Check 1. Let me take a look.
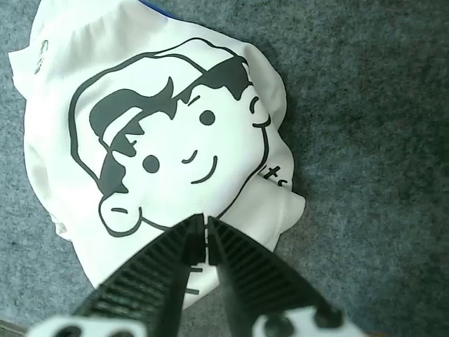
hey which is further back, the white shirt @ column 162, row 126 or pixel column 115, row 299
the white shirt @ column 162, row 126

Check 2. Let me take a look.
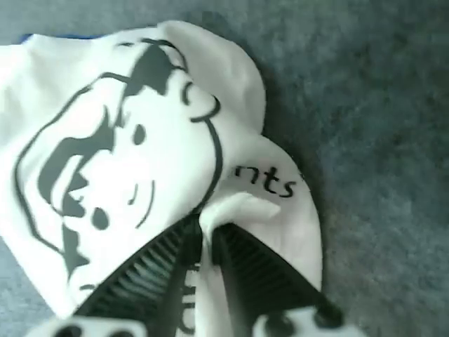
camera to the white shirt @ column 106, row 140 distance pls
154 mm

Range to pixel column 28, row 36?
188 mm

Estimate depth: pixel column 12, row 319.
286 mm

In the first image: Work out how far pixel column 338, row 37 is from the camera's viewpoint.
221 mm

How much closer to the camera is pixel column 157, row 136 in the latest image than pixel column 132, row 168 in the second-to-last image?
58 mm

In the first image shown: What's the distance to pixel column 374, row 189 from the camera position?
227 mm

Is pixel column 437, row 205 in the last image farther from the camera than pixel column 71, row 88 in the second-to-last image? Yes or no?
no

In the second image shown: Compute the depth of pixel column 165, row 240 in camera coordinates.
110 mm

